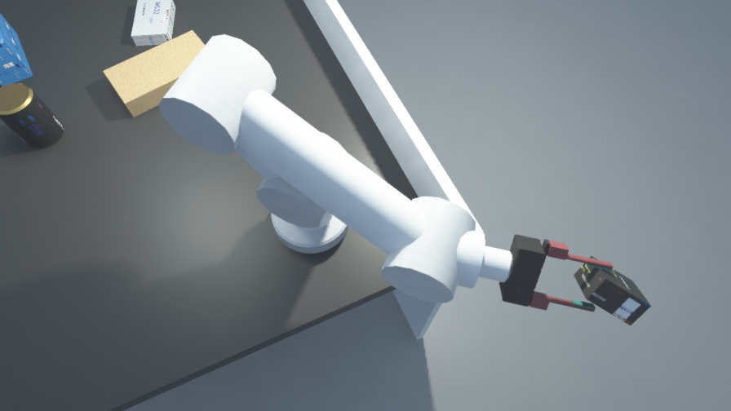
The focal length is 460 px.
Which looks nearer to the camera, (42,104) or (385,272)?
(385,272)

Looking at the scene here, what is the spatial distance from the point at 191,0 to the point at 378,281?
2.754ft

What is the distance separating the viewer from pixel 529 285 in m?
0.642

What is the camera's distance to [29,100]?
0.832 meters

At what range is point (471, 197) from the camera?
5.198 ft

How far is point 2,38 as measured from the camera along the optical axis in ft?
3.027

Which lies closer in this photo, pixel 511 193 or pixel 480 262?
pixel 480 262

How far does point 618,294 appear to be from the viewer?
0.615 metres

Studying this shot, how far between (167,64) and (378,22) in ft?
4.026

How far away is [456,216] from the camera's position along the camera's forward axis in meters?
0.645

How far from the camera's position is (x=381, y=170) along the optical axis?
2.959 ft

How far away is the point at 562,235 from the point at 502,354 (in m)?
0.457

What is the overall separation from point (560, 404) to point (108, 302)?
1156 millimetres

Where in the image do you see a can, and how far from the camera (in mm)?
(28,116), 841 mm

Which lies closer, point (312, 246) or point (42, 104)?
point (312, 246)

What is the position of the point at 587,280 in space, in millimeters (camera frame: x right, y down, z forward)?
(310, 104, 648)

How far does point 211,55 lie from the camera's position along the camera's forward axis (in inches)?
22.97

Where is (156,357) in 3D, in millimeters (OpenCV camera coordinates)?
(-330, 240, 729)

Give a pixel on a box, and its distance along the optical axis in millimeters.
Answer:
(612, 293), 616 millimeters
